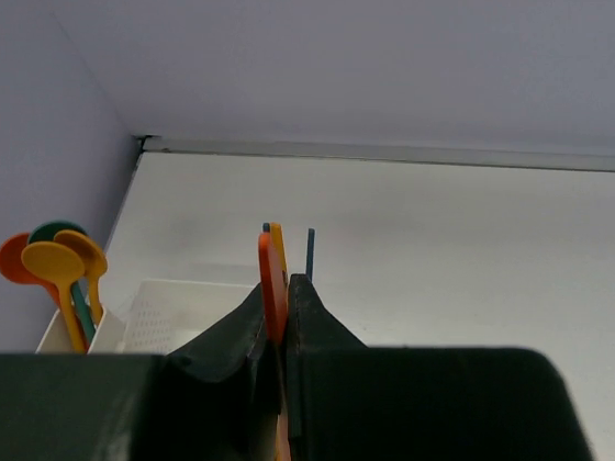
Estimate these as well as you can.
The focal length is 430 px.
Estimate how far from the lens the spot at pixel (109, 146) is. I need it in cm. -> 56.9 centimetres.
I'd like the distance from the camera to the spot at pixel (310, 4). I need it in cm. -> 40.4 centimetres.
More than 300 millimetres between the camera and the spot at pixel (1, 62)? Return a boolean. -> True
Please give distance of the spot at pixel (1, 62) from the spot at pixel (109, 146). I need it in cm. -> 17.8 centimetres.
